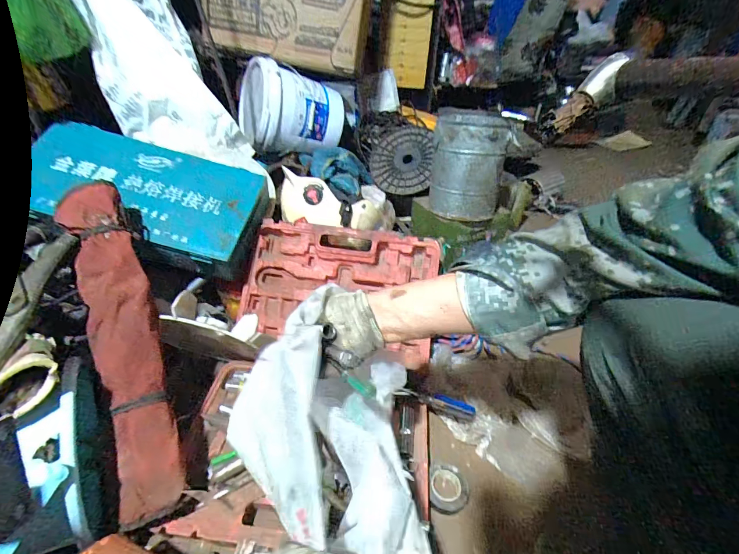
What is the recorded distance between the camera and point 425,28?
4.670 ft

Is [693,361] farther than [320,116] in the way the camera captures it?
No

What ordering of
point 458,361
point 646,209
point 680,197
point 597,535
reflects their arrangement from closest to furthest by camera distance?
1. point 680,197
2. point 646,209
3. point 597,535
4. point 458,361

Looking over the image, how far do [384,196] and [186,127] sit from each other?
0.595 meters

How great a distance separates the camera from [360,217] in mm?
770

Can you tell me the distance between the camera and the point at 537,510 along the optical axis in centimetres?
52.2

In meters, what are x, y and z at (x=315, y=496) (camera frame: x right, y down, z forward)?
(-0.050, 0.203, 0.325)

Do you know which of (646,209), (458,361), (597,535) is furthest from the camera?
(458,361)

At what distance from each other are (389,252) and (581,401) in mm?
450

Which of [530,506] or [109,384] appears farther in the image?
[530,506]

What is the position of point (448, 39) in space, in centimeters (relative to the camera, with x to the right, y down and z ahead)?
(36.5, -109.3, 161.2)

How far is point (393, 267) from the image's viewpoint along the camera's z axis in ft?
2.335

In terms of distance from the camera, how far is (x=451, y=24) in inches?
61.86

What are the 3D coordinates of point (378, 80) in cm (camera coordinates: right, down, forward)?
(3.8, -82.7, 147.3)

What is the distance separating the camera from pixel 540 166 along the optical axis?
1676mm

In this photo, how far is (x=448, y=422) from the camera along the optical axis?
2.043 ft

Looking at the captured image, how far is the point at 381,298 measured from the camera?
1.307 ft

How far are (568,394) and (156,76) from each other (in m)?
1.107

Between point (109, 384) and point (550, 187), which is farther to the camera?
point (550, 187)

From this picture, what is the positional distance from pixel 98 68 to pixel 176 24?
24.6cm

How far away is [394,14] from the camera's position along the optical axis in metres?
1.380

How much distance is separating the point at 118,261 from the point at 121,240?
43 millimetres

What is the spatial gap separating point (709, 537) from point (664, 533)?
0.151 ft
